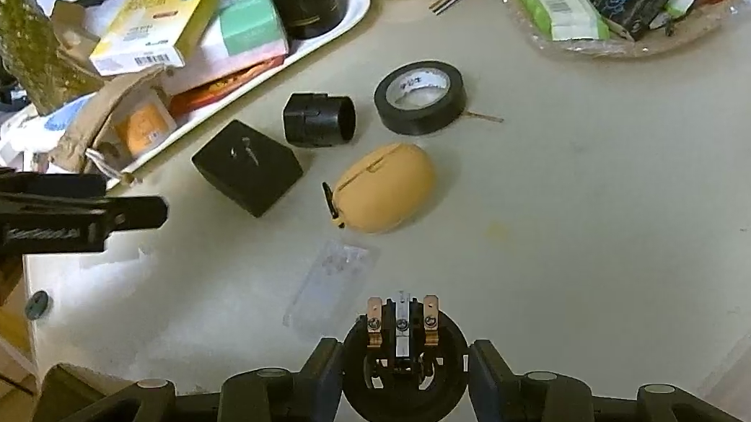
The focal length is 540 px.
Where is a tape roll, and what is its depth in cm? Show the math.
Pixel: (419, 98)
Edges: (378, 112), (463, 84)
Apparent size = √((463 - 378)² + (112 - 84)²) = 89 px
Physical size ≈ 6.9 cm
Depth = focal length × physical size / apparent size = 540 × 6.9 / 89 = 41.9 cm
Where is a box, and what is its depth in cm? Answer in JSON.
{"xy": [159, 27], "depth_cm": 45.0}
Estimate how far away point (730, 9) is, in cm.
38.3
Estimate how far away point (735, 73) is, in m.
0.375
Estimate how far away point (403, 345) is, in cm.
13.8
